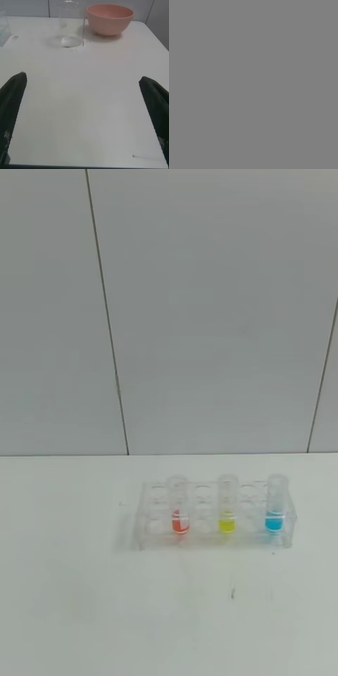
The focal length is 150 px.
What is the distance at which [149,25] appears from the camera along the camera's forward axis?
2.170 feet

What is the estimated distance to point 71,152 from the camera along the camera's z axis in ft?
0.705

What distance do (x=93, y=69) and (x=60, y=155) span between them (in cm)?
21.9

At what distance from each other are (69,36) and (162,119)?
1.474 feet

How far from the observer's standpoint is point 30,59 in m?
0.385

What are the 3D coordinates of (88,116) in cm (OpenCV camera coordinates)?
(0.6, 5.5, 26.6)

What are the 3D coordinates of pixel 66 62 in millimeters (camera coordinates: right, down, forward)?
(-46, -56, 385)

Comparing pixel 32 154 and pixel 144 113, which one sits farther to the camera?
pixel 144 113

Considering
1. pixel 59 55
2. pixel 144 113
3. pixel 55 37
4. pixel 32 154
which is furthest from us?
pixel 55 37

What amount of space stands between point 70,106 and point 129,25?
47.4 cm

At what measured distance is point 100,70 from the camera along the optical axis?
14.65 inches

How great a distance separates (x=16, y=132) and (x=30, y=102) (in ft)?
0.209

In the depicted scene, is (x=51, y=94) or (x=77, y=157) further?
(x=51, y=94)

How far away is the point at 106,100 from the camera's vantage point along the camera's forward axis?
29.9 cm

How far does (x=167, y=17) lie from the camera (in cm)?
63.4

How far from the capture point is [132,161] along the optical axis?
21.5 centimetres

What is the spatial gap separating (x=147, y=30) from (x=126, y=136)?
474 millimetres

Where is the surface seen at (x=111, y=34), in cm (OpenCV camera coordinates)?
(8.5, -15.6, 48.7)

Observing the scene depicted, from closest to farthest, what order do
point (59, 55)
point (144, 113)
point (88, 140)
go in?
point (88, 140), point (144, 113), point (59, 55)

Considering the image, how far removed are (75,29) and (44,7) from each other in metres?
0.172

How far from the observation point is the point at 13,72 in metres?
0.340

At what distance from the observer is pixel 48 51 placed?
417mm
